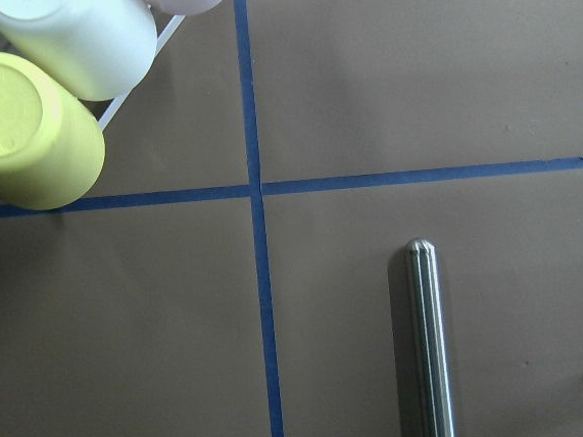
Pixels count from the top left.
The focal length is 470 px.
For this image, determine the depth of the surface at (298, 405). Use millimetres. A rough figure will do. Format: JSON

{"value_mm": 377}

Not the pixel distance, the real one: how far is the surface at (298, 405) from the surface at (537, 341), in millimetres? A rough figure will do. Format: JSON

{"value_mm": 200}

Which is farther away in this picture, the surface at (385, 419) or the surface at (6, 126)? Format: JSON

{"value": "surface at (385, 419)"}

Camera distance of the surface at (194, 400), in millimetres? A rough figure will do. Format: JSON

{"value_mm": 372}

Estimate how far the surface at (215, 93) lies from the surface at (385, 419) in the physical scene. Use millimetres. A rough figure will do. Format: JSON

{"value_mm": 292}

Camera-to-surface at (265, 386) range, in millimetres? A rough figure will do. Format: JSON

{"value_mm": 375}

